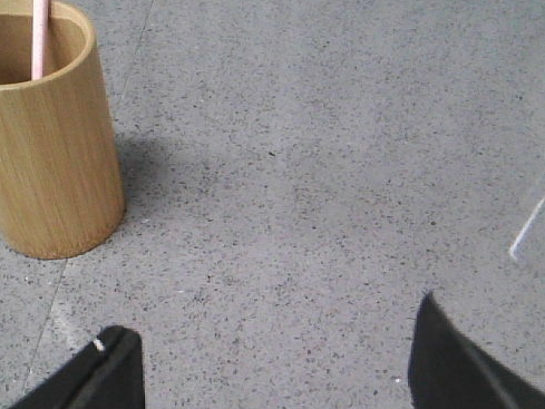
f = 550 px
Q1. What's the depth of pixel (284, 193) in this frame? I need it in centimeters.
A1. 39.0 cm

Q2. Which is farther out, pixel (261, 203) or the thin salmon-pink chopstick at (38, 19)?
A2. pixel (261, 203)

Q3. Quick one: how much further out is pixel (420, 8) than the bamboo holder at (27, 123)? I need it in centimeters.
A3. 31.4 cm

Q4. What's the distance to pixel (503, 16) from the camera position? I need it in centimeters.
A4. 57.0 cm

Q5. checking depth order, pixel (7, 177) or pixel (414, 108) nearer the camera?
A5. pixel (7, 177)

Q6. Could you estimate how far pixel (321, 120) is from the camera? I need it in centimeters.
A6. 44.4 cm

Q7. How much is the distance from the bamboo holder at (27, 123) to the thin salmon-pink chopstick at (38, 19)? I need it in centimeters.
A7. 6.5 cm

Q8. Distance from pixel (414, 108) to pixel (420, 8)? I need it in centimeters.
A8. 16.4 cm

